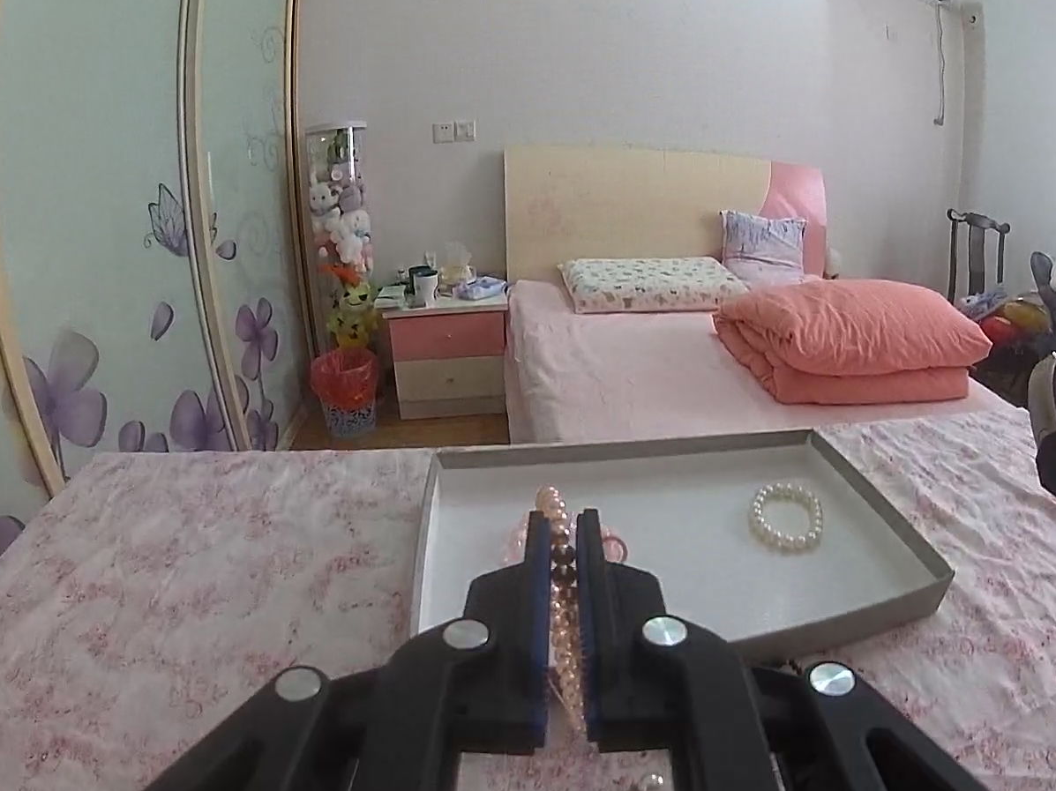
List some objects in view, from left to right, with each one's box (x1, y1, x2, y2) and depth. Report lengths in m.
1. red trash bin: [311, 347, 379, 439]; 1.853 m
2. pink white nightstand: [379, 295, 508, 420]; 1.996 m
3. white tray: [412, 430, 954, 660]; 0.398 m
4. pink bed: [507, 280, 1007, 443]; 1.393 m
5. white patterned pillow: [559, 257, 747, 313]; 1.891 m
6. pink folded quilt: [714, 280, 991, 405]; 1.172 m
7. white patterned pillow: [721, 211, 808, 287]; 2.142 m
8. white pearl bracelet: [750, 482, 824, 553]; 0.363 m

